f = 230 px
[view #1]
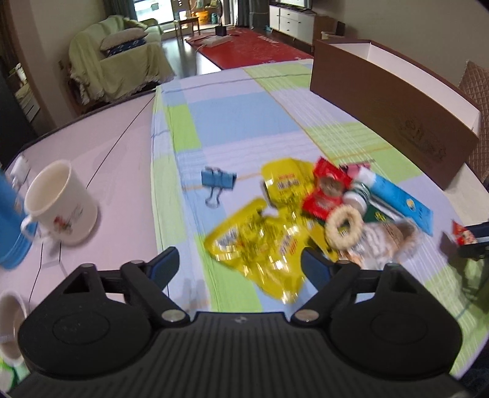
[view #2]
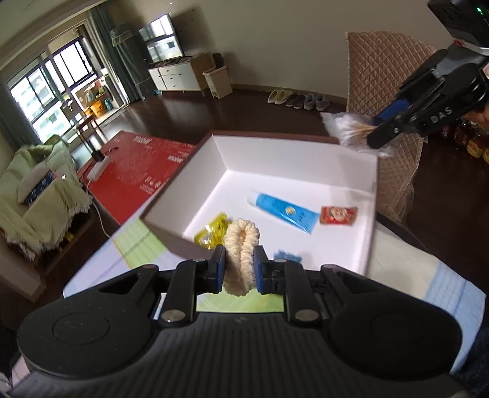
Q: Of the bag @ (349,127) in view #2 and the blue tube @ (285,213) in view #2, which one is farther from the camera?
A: blue tube
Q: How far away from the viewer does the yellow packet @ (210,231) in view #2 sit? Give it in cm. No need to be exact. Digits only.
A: 41
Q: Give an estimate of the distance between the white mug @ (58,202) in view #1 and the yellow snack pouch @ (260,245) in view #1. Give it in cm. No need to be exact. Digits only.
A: 23
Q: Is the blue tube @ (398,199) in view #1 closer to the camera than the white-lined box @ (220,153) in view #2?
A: yes
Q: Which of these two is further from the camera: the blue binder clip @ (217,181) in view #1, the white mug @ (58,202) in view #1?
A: blue binder clip
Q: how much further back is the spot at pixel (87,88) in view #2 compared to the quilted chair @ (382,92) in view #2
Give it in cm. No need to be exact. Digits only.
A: 337
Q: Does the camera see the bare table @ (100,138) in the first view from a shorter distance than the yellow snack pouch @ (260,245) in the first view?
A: no
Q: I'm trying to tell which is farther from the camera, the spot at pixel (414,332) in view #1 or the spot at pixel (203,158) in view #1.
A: spot at pixel (203,158) in view #1
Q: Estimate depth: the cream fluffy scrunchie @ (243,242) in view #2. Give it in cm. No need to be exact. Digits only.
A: 16
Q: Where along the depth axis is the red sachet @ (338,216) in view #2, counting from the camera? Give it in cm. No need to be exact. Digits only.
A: 37
